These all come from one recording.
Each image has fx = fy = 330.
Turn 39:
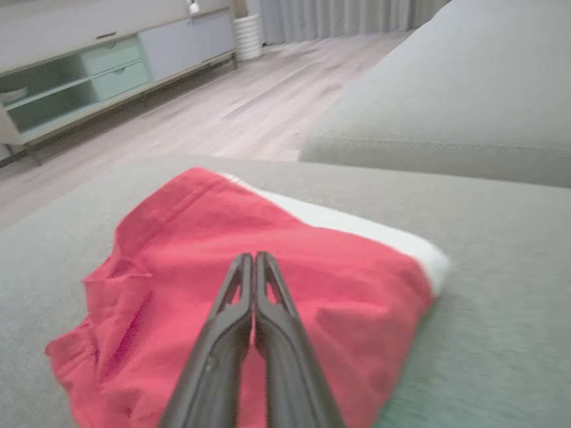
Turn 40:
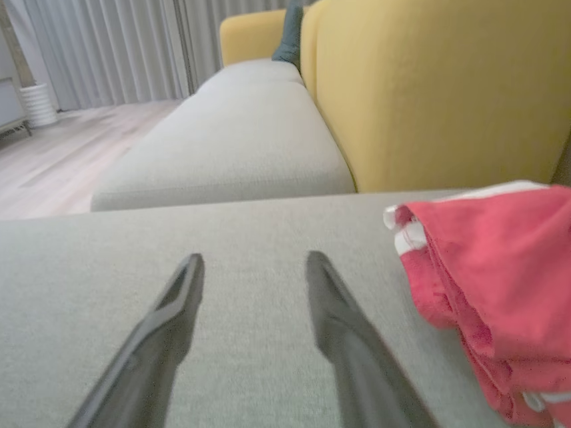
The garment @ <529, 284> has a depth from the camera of twenty centimetres.
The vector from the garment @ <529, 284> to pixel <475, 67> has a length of forty-one centimetres.
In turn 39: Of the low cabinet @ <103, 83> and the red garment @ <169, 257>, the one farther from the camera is the low cabinet.
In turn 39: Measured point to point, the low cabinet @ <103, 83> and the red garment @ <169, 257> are two hundred twenty-nine centimetres apart.
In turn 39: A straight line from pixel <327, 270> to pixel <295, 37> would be four hundred fifteen centimetres long.
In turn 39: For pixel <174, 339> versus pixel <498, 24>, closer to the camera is pixel <174, 339>.
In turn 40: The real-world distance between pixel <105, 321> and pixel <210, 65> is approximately three hundred seventy-four centimetres.
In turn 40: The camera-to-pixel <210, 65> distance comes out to three hundred fifty-four centimetres.
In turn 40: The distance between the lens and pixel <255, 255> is thirty-four centimetres.
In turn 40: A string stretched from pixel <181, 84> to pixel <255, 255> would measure three hundred seventy centimetres.
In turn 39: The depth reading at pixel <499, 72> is fifty-six centimetres.
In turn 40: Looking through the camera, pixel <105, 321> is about twenty-seven centimetres away.
